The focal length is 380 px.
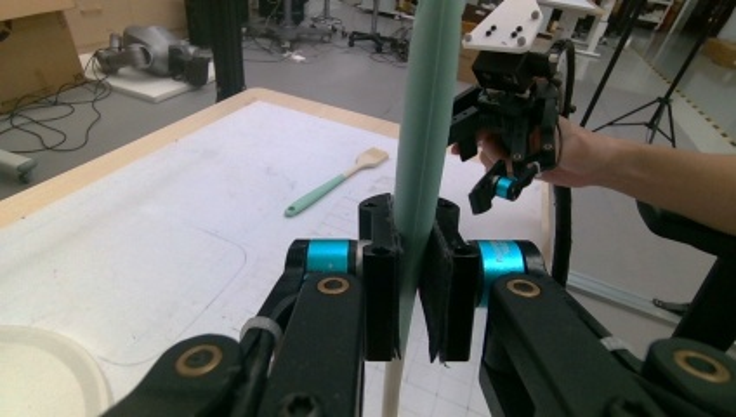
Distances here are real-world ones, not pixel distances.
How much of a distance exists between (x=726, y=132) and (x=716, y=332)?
307.8 cm

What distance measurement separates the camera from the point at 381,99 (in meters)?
2.53

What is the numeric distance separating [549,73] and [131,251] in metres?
0.39

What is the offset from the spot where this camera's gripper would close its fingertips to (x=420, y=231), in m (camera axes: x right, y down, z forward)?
(0.003, -0.002, -0.024)

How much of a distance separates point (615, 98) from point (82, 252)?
149.11 inches

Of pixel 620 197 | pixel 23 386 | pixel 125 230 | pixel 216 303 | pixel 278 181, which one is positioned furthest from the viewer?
pixel 620 197

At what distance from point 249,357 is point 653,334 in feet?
4.96

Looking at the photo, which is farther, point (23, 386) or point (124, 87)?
point (124, 87)

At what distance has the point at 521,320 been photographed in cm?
6.2

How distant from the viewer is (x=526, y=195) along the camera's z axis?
533 mm

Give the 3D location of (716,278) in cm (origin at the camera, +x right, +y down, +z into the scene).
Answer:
(39.4, 8.1, 42.4)

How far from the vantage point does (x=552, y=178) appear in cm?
37.8

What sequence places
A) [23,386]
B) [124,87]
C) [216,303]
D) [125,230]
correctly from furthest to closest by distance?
[124,87] > [125,230] > [216,303] > [23,386]

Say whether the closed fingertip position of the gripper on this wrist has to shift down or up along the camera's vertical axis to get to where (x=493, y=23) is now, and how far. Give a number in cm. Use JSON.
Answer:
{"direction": "up", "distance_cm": 15.2}

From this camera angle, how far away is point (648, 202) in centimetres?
38.1

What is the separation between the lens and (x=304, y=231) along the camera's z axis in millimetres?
408

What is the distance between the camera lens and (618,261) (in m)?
1.47

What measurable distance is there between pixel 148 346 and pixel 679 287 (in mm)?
1729

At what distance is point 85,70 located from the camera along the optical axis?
86.26 inches

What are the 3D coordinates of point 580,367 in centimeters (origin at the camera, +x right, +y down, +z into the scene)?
(3.0, 2.3, 5.3)

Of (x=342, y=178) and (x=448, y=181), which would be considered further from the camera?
(x=448, y=181)

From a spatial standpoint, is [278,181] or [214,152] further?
[214,152]

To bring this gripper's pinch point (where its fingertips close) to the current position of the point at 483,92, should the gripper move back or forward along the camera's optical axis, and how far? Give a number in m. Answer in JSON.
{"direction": "forward", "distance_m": 0.218}

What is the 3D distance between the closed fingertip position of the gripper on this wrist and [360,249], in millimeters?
31

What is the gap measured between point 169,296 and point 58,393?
3.78 inches

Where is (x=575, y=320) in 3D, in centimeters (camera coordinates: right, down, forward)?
(3.4, 1.9, 6.2)

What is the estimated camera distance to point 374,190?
49.1 cm
